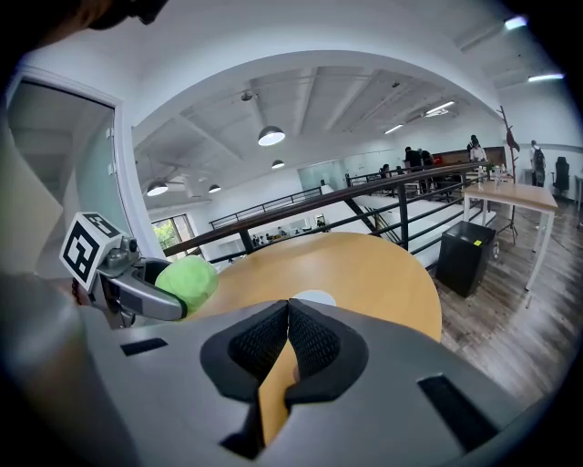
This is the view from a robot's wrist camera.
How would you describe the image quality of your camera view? Wide-angle, distorted and slightly soft
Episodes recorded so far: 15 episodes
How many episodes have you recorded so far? I have recorded 15 episodes so far.
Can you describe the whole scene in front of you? A rounded wooden table stands beside a dark railing in a bright, white-walled indoor space with hanging lamps. A light green object is at the left by a gripper with a black-and-white marker, and another gripper's dark fingers are in the foreground. In the background there are people, and a desk and a black bin stand on the wood-look floor to the right.
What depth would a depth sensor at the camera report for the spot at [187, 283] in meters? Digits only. 0.14
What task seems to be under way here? Handling a light green object
